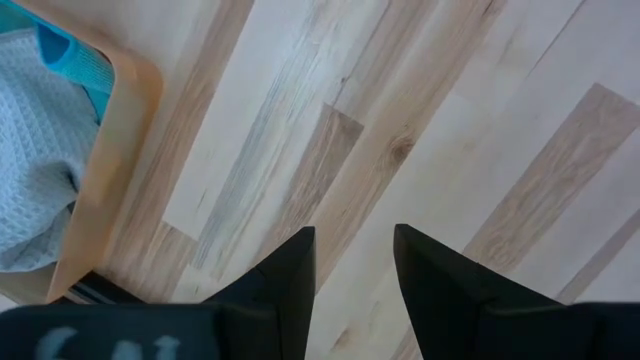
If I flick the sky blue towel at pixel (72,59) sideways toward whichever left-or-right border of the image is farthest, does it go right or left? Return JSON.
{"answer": "right"}
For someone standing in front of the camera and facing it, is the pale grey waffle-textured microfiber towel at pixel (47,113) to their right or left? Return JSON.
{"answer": "right"}
